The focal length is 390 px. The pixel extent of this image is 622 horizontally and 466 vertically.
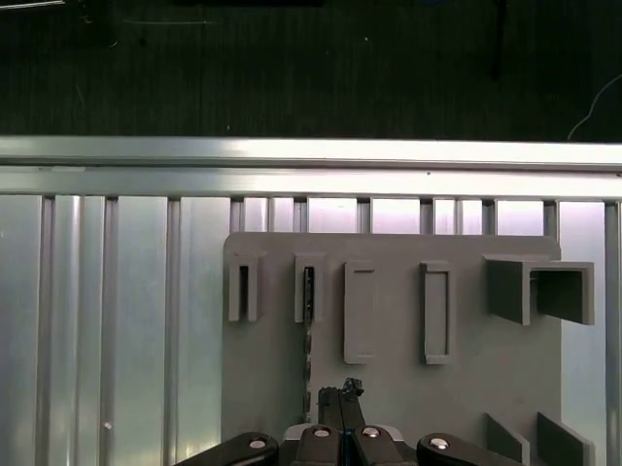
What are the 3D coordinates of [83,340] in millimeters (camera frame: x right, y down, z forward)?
(-141, 64, 238)

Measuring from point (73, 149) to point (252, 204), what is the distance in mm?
116

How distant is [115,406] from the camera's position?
0.238m

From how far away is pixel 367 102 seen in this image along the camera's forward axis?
105.3 centimetres

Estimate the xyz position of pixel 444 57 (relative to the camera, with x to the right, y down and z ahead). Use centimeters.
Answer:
(37.6, -50.3, 106.4)

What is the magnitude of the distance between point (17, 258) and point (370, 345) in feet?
0.734

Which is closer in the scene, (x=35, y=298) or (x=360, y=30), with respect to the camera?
(x=35, y=298)

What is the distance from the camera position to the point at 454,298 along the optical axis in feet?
0.732

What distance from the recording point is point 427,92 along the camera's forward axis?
3.473ft

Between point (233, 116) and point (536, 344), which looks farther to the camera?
point (233, 116)

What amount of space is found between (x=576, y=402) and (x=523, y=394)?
0.130 ft

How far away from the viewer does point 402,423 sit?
0.763 ft

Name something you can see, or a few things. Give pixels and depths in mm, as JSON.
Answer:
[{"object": "grey holder block", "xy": [389, 389], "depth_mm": 233}]

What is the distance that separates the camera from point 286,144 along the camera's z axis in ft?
0.789

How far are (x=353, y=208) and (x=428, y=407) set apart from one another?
13.0 centimetres

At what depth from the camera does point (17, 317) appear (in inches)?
9.34

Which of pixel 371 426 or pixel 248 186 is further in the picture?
pixel 248 186

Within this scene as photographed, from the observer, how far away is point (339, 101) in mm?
1051
